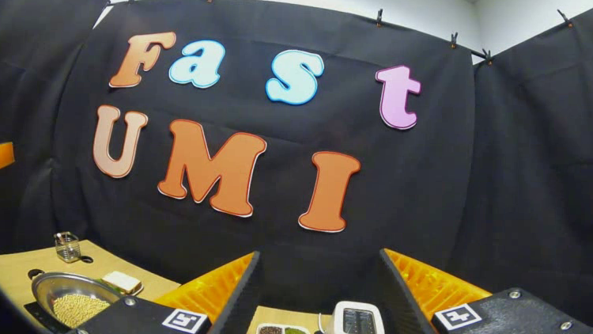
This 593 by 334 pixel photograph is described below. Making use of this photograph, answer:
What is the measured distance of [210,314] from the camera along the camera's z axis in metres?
0.089

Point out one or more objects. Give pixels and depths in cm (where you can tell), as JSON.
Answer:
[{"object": "sandwich plate", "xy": [123, 282]}, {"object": "pot", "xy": [74, 300]}, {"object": "glass holder", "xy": [65, 246]}, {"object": "dark flat cooktop", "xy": [40, 316]}, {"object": "white box-shaped appliance", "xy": [351, 332], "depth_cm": 43.5}]

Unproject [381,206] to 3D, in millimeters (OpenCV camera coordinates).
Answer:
(265, 145, 760)

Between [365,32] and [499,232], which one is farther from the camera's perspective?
[365,32]

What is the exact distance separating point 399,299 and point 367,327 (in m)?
0.521

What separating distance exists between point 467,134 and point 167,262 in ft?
3.860

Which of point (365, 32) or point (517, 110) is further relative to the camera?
point (365, 32)

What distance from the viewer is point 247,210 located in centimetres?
75.5

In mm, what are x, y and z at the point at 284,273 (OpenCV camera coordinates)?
(-46, 400, 772)

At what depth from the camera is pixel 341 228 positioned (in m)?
0.763

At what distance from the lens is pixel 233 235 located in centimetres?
76.3

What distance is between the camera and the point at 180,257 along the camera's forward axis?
761 mm

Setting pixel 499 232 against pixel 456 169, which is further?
pixel 456 169

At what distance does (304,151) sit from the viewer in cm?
76.3

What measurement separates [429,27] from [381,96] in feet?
4.734

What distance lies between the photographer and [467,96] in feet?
2.449

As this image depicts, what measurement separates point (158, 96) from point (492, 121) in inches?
46.33

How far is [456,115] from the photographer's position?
0.748 meters
